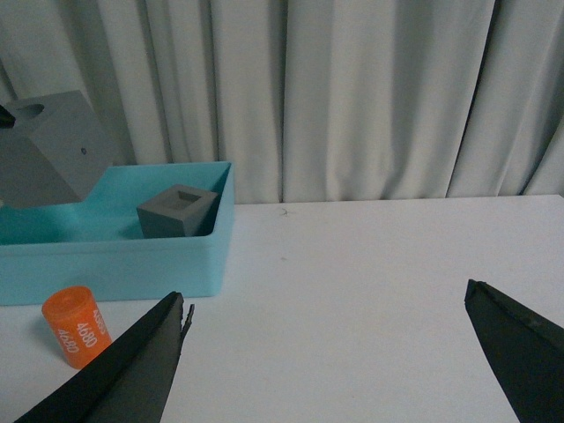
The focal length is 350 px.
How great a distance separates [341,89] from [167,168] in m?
0.323

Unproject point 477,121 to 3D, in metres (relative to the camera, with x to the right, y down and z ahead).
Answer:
(0.331, -0.161, 0.593)

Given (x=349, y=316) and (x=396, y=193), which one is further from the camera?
(x=396, y=193)

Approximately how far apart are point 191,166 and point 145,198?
0.109m

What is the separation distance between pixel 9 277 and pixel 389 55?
0.616 meters

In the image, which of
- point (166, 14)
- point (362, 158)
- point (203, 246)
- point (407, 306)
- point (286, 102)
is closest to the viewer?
point (203, 246)

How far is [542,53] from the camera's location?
52.7 cm

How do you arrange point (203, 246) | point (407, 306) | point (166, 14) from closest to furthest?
point (203, 246) → point (407, 306) → point (166, 14)

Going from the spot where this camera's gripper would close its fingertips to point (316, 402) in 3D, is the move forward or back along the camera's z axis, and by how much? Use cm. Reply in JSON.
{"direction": "forward", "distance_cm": 24.6}

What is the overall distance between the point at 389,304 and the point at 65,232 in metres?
0.551

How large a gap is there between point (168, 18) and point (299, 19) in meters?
0.188

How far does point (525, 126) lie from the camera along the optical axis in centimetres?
61.5

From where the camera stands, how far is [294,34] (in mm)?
510

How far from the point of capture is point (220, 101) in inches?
22.61

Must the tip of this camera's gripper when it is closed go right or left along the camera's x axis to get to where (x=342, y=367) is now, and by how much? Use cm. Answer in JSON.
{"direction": "right", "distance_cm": 5.6}

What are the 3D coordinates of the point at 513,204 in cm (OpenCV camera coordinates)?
(43.9, -2.1, 66.4)

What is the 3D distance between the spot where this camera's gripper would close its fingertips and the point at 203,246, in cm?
33.3

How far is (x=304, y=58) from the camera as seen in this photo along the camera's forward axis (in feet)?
1.731

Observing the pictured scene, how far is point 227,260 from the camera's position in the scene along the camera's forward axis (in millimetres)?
543

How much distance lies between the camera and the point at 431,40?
52.2cm

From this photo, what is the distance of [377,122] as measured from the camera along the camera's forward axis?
0.607 meters

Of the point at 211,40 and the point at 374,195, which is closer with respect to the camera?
the point at 211,40

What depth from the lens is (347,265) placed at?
0.526m

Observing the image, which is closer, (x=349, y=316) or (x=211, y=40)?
(x=349, y=316)

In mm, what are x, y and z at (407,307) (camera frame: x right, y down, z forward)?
(160, 119, 450)

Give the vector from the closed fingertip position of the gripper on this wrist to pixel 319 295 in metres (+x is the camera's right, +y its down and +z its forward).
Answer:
(0.041, 0.085, 0.373)

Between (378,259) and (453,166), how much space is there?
0.261 metres
